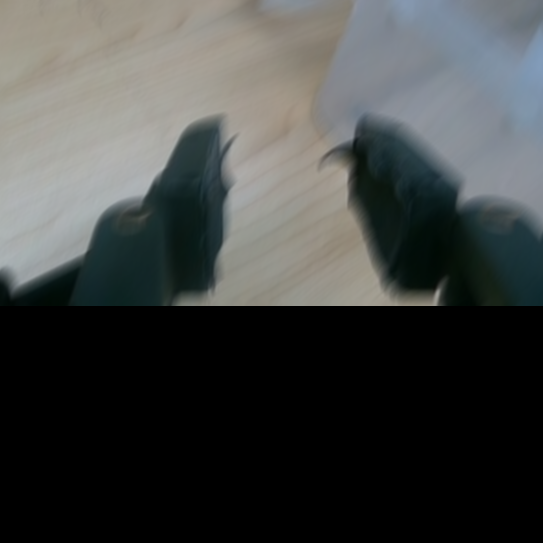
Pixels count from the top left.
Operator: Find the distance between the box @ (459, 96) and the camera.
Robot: 6.2 inches.
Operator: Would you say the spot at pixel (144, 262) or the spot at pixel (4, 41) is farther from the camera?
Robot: The spot at pixel (4, 41).
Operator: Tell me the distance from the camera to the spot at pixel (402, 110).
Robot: 7.3 inches.
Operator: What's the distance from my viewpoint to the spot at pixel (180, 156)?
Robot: 3.6 inches.
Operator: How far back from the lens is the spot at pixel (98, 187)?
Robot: 7.3 inches.
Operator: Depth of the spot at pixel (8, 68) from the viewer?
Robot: 8.3 inches.
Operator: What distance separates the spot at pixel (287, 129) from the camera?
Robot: 8.9 inches.
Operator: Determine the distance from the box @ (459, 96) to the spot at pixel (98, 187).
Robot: 6.4 inches.
